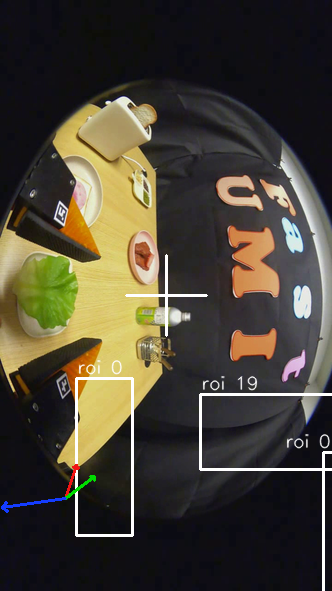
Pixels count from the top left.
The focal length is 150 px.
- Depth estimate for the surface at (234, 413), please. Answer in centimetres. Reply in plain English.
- The surface at (234, 413) has a depth from the camera of 59 cm.
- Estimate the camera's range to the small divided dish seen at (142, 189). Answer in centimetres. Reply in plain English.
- The camera's distance to the small divided dish seen at (142, 189) comes out to 52 cm.
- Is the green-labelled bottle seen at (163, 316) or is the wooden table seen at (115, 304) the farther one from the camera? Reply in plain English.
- As for the green-labelled bottle seen at (163, 316) and the wooden table seen at (115, 304), the farther away is the green-labelled bottle.
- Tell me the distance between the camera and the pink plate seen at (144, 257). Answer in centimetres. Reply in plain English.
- The camera sees the pink plate seen at (144, 257) at a depth of 53 cm.
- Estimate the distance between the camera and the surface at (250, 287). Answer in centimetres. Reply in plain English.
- Looking through the camera, the surface at (250, 287) is about 60 cm away.
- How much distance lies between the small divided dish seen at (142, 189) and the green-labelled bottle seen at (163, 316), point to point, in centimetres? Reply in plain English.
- The green-labelled bottle seen at (163, 316) lies at a distance from the small divided dish seen at (142, 189) of about 53 cm.
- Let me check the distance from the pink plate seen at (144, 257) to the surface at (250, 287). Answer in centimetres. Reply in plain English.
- The direct distance between the pink plate seen at (144, 257) and the surface at (250, 287) works out to 58 cm.
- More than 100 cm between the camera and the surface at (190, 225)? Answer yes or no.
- No
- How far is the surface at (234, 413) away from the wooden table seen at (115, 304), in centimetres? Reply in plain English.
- The Euclidean distance from the surface at (234, 413) to the wooden table seen at (115, 304) measures 94 cm.
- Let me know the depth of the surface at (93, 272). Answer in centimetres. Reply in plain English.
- The camera sees the surface at (93, 272) at a depth of 32 cm.
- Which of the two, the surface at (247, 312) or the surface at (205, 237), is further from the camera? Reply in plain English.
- Given the surface at (247, 312) and the surface at (205, 237), the farther one from the lens is the surface at (205, 237).
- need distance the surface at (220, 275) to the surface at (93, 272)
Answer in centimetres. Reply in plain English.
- distance from the surface at (220, 275) to the surface at (93, 272) is roughly 62 cm
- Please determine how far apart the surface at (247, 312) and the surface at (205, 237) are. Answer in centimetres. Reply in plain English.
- The distance of the surface at (247, 312) from the surface at (205, 237) is about 45 cm.
